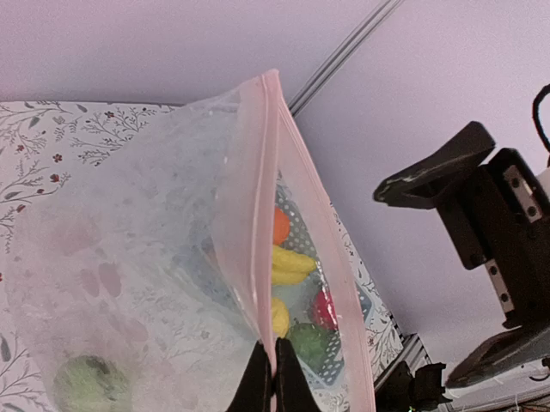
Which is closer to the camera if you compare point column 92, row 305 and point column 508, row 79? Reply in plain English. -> Point column 92, row 305 is closer to the camera.
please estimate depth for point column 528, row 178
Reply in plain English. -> It's roughly 12.4 cm from the lens.
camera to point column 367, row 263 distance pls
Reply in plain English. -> Somewhere near 75.2 cm.
